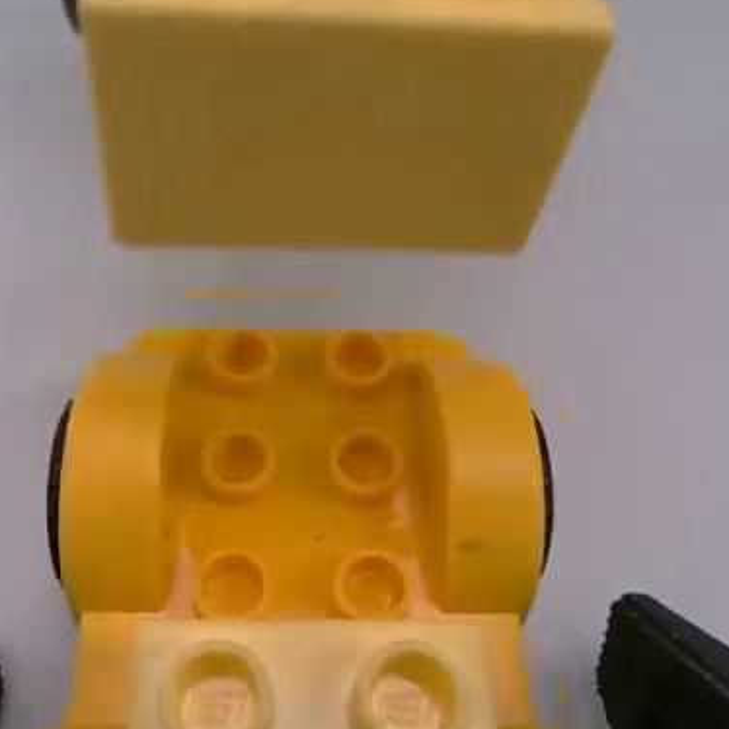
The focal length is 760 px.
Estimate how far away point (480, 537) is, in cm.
8.7
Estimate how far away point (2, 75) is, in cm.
17.7
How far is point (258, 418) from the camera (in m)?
0.101
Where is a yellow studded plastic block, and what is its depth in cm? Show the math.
Position in the image: (345, 69)
Endpoints: (90, 72), (597, 72)
Apparent size = 597 - 90 = 507 px
Real size: about 3.2 cm
Distance = focal length * real size / apparent size = 760 * 3.2 / 507 = 4.8 cm
